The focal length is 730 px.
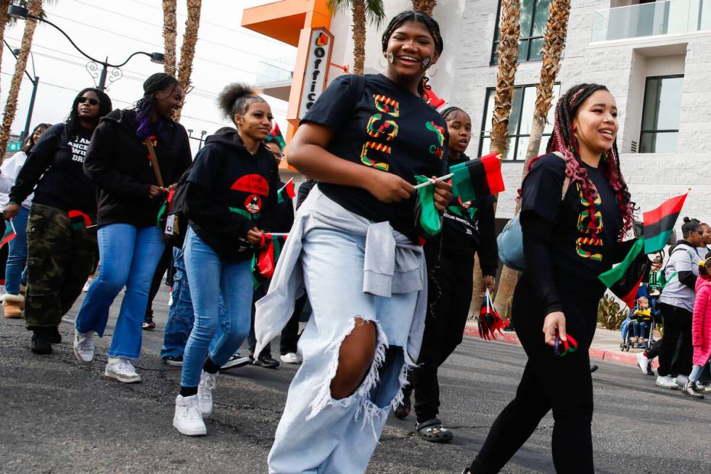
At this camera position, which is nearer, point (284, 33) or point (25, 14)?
point (25, 14)

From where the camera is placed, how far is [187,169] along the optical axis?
5020 mm

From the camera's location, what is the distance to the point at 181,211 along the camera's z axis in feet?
14.1

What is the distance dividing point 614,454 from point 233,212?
8.97ft

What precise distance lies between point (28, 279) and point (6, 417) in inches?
81.0

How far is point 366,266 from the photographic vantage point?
2.50 metres

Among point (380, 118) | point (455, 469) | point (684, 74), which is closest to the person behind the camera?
point (380, 118)

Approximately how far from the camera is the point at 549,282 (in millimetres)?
2705

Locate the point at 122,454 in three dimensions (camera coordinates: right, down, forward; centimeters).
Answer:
(-107, 100, 335)

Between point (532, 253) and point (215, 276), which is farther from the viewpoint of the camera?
point (215, 276)

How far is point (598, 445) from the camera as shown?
4645mm

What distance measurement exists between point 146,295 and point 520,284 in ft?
9.41

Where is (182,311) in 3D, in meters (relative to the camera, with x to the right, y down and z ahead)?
(-1.38, 0.59, 5.80)

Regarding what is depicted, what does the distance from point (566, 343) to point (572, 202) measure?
571 mm

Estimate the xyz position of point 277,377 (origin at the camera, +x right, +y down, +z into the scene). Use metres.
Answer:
(-0.63, 1.13, 5.84)

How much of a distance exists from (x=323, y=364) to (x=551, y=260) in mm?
994

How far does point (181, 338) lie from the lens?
584cm

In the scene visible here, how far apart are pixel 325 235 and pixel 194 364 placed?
1.71 metres

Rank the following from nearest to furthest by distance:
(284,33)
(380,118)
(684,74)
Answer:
(380,118) < (684,74) < (284,33)

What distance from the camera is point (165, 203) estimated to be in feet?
16.0

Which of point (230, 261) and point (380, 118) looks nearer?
point (380, 118)

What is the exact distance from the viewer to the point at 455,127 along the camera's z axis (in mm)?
4828

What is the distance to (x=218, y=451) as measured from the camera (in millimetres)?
3572
